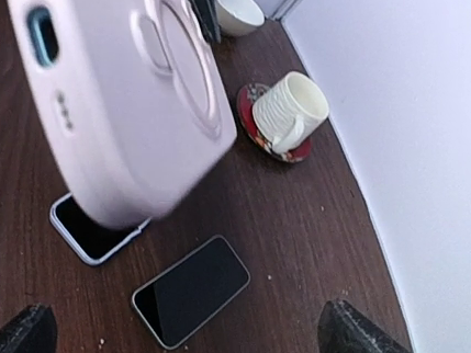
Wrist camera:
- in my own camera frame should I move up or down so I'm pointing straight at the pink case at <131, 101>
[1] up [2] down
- 1
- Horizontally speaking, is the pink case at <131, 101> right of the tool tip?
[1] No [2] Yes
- 1
